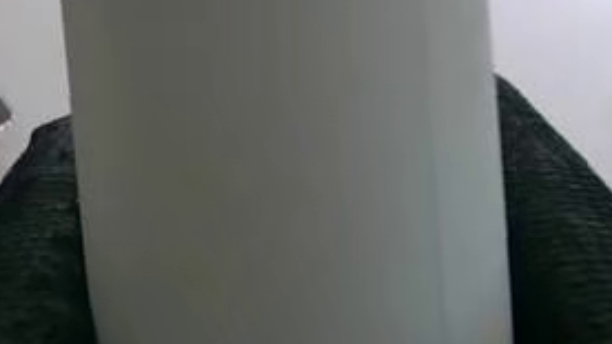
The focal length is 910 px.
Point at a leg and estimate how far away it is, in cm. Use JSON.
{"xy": [264, 16], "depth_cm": 5.9}
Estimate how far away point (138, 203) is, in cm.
6.1
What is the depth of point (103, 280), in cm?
6.4
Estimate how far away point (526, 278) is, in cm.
6.4
